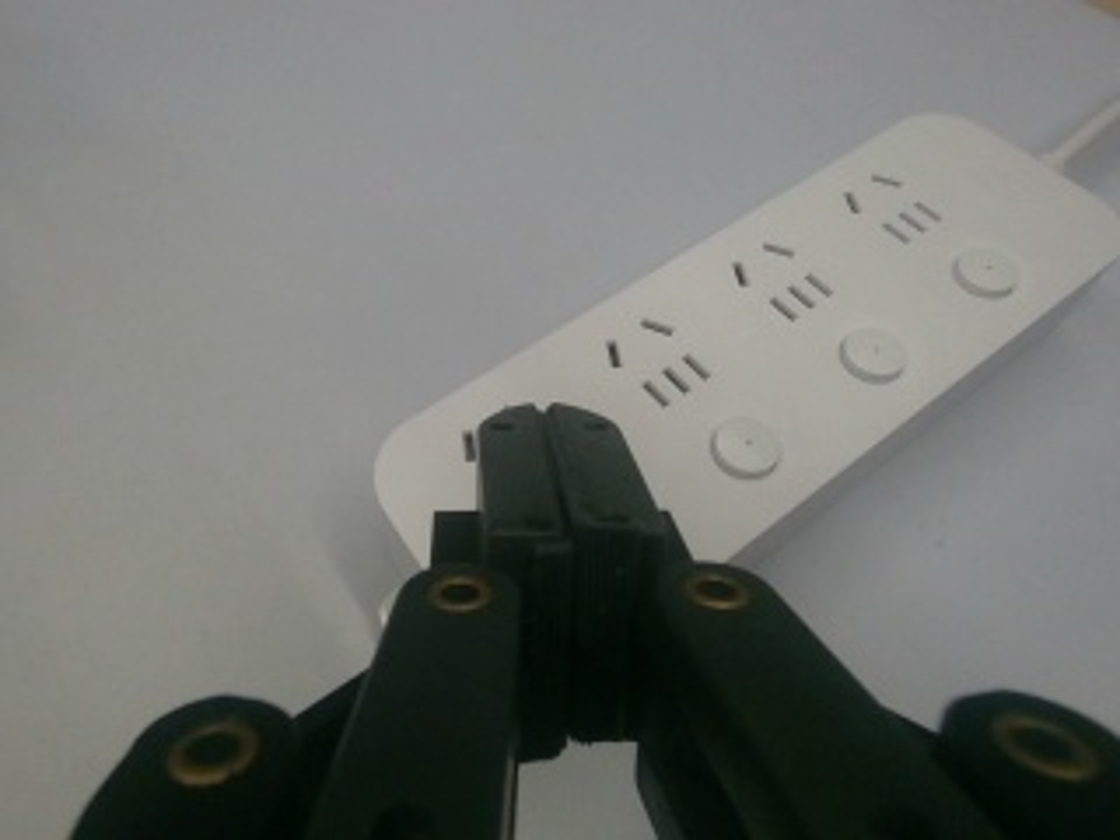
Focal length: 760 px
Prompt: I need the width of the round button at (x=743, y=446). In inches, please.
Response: roughly 0.6 inches

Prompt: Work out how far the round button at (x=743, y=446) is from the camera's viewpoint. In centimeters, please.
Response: Maybe 16.7 centimeters.

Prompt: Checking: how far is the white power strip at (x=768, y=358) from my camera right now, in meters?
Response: Estimated at 0.179 meters.

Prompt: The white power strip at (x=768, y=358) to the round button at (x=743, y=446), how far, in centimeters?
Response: Just about 2.6 centimeters.

